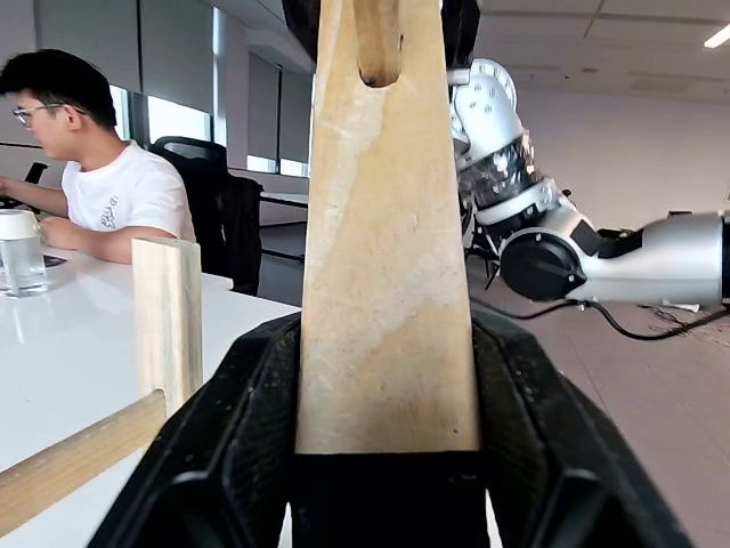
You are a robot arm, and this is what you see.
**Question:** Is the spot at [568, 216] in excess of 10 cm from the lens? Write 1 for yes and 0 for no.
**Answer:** 1

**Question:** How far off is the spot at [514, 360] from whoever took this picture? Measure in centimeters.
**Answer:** The camera is 6.1 cm from the spot at [514, 360].

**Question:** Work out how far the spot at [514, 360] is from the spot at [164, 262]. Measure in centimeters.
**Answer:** About 21.7 cm, straight-line.

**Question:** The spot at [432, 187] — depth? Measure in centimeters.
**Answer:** 7.9 cm or so.

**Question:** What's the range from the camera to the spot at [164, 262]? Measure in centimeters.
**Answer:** It's about 21.1 cm away.

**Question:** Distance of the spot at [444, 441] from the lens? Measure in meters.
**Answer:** Depth: 0.067 m.

